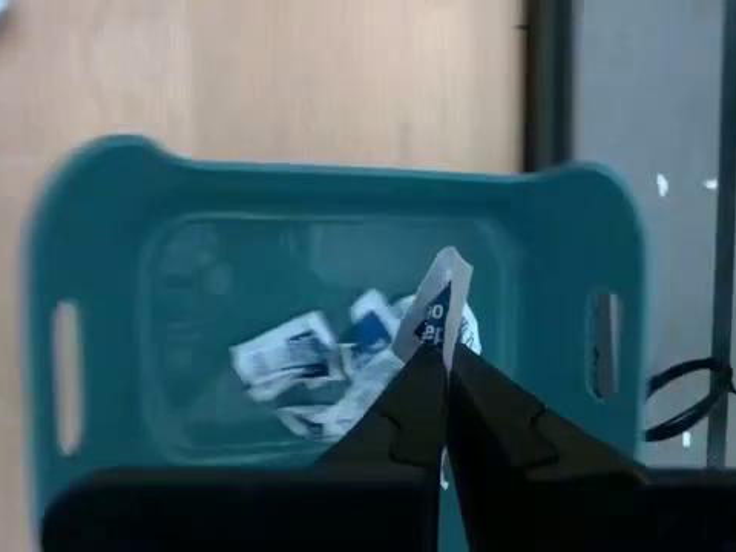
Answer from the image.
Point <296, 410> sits 0.213m from the camera.
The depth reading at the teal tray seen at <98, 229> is 0.160m.
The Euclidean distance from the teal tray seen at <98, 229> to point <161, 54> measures 0.090m.
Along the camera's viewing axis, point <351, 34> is 0.224m out.
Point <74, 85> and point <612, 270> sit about 0.226m from each other.
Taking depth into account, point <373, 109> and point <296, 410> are 0.139m apart.
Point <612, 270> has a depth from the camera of 0.191m.
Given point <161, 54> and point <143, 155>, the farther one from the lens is point <161, 54>.
